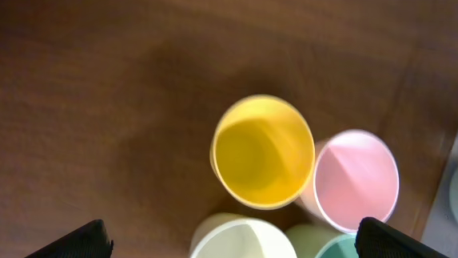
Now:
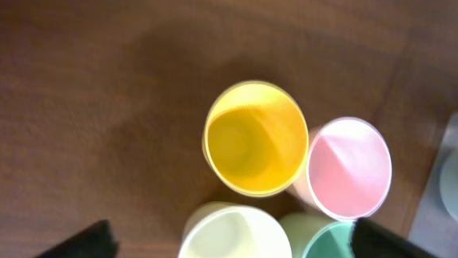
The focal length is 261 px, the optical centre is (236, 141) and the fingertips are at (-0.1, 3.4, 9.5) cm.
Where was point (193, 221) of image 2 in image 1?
[201, 232]
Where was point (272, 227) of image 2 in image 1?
[280, 239]
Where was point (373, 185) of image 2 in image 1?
[381, 197]
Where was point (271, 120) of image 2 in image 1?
[278, 133]
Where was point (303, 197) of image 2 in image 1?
[310, 209]
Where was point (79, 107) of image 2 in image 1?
[90, 120]
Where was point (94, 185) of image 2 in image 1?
[105, 196]
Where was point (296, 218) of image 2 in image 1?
[303, 229]
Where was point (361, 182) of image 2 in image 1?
[369, 194]
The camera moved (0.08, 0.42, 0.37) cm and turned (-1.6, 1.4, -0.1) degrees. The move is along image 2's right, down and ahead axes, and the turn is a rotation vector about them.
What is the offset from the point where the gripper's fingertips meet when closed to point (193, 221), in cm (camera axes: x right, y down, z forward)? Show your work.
Same point in image 1: (201, 232)
Lens distortion: small
Without the rotation = (201, 232) rotated by (1.6, -1.4, 0.1) degrees = (195, 224)
Parallax in y = 224 − 221 = 3 px, too small to triangulate
Estimated depth ≈ 22.1 cm
Right of the camera = (x − centre x) × depth / focal length = (193 − 236) × 22.1 / 261 = -3.6 cm
Down from the camera = (y − centre y) × depth / focal length = (221 − 141) × 22.1 / 261 = 6.8 cm
From the fingertips = (right, down, depth) − fingertips = (-3.6, 6.8, 22.1) − (-0.1, 3.4, 9.5) = (-3.5, 3.4, 12.6) cm
If I closed now, would that point be between the fingertips? no
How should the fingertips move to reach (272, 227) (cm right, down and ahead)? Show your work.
Same point in image 1: (280, 239)
Lens distortion: small
Without the rotation = (280, 239) rotated by (1.6, -1.4, 0.1) degrees = (273, 230)
Parallax in y = 230 − 227 = 3 px, too small to triangulate
Estimated depth ≈ 18.0 cm
Right of the camera = (x − centre x) × depth / focal length = (272 − 236) × 18.0 / 261 = 2.5 cm
Down from the camera = (y − centre y) × depth / focal length = (227 − 141) × 18.0 / 261 = 5.9 cm
From the fingertips = (right, down, depth) − fingertips = (2.5, 5.9, 18.0) − (-0.1, 3.4, 9.5) = (2.6, 2.5, 8.5) cm
If I closed now, would that point be between the fingertips? no
